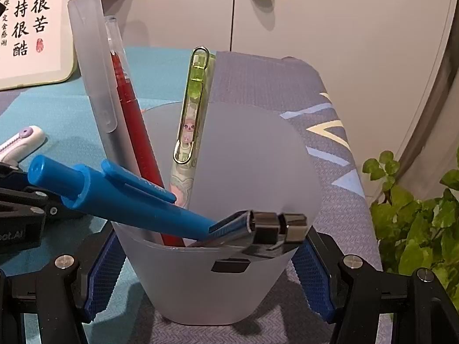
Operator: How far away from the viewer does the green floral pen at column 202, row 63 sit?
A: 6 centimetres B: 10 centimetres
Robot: B
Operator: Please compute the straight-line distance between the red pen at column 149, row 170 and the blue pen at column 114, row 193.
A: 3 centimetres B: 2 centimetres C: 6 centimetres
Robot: A
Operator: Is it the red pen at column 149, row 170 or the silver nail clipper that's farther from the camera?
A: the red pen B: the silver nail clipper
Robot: A
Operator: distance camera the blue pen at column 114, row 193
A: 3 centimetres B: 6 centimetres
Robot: B
